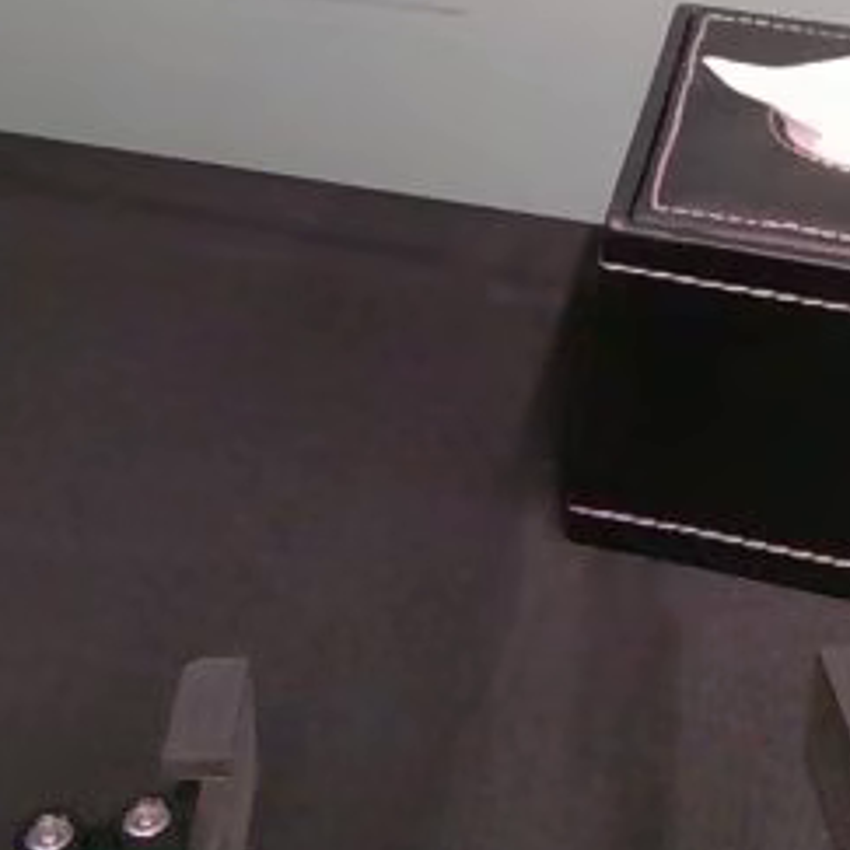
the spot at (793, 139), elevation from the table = 0.095 metres.
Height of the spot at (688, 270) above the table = 0.087 metres.
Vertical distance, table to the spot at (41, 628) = 0.000 metres.
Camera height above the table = 0.255 metres.
